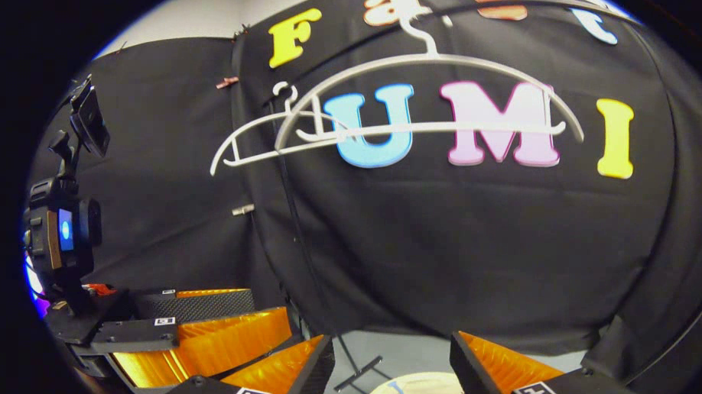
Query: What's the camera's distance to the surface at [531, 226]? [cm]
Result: 58.8
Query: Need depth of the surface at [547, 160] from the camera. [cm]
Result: 52.5
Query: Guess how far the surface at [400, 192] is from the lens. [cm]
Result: 77.2
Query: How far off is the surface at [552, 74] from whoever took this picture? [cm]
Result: 44.8
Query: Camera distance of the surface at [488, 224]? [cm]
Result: 65.8
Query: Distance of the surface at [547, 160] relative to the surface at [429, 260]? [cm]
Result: 54.3
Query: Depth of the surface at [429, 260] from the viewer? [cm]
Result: 78.3
